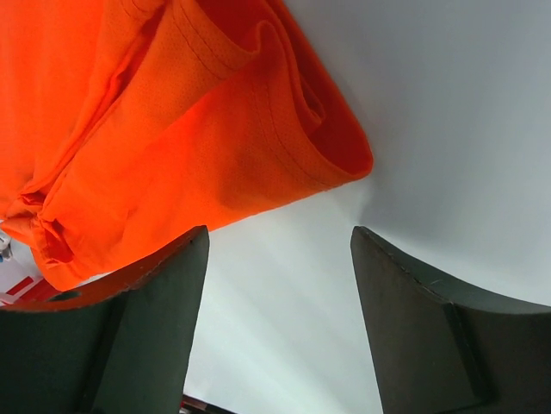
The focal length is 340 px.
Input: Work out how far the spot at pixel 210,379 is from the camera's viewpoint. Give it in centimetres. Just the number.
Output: 46.5
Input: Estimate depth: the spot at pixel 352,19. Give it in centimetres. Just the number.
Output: 12.6
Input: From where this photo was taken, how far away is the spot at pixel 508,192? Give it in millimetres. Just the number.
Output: 130
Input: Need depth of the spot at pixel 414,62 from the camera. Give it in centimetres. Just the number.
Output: 12.3
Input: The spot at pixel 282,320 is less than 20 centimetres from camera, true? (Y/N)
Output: N.
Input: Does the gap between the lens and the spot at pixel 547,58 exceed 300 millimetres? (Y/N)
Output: N.
